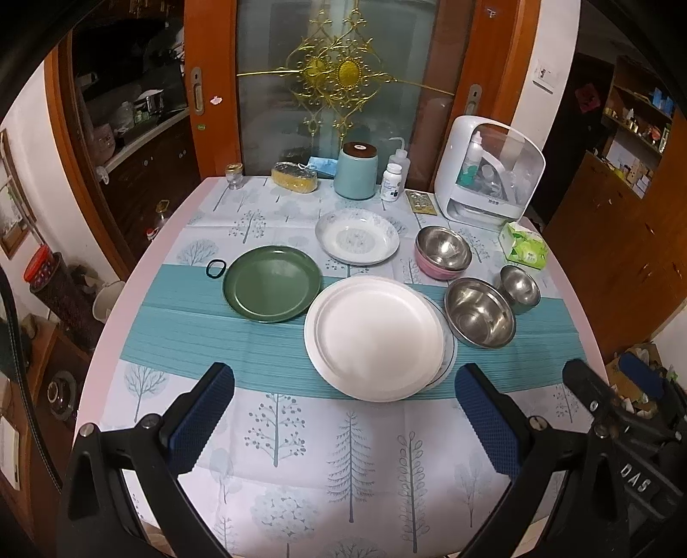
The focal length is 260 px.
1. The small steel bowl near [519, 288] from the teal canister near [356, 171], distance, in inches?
That's roughly 18.5 inches.
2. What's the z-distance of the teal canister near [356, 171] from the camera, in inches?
Roughly 23.9 inches.
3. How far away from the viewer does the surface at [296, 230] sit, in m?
It's about 0.568 meters away.
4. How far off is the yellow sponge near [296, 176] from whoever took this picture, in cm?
64.5 centimeters or so.
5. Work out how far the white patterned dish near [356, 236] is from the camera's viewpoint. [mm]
566 millimeters or so.
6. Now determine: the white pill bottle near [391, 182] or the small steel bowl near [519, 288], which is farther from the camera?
The white pill bottle, it's more distant.
